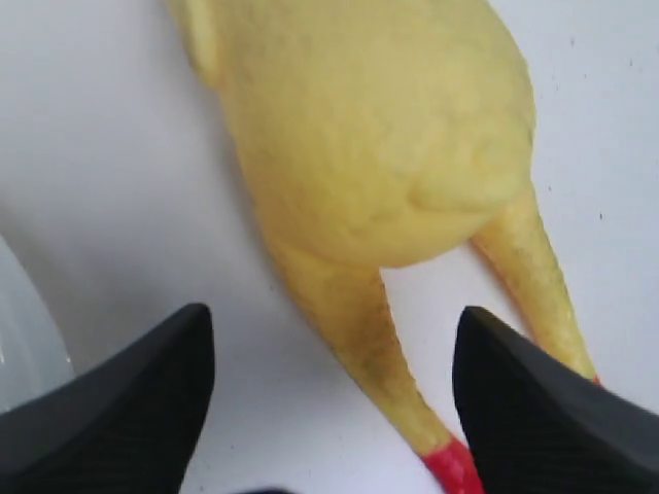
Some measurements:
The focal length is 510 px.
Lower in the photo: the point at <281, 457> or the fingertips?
the point at <281, 457>
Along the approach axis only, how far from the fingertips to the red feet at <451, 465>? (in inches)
1.0 inches
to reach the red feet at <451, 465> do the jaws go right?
yes
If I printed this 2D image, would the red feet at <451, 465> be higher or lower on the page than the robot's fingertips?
lower
